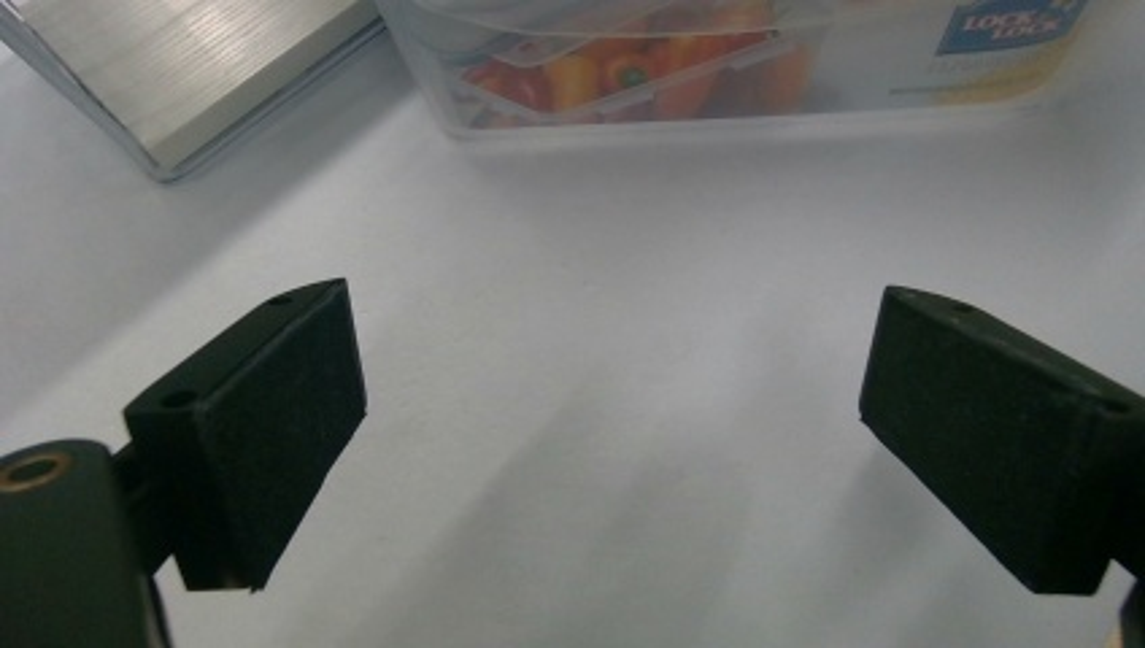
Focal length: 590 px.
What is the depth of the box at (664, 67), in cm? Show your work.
Actual size ≈ 17.8 cm
Edge pixels: (411, 67), (1059, 67)
Size in pixels = 1059 − 411 = 648 px
Depth = focal length × actual size / size in pixels = 590 × 17.8 / 648 = 16.2 cm
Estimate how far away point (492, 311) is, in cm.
15.5
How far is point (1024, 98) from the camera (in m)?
0.161
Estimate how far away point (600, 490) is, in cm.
12.7
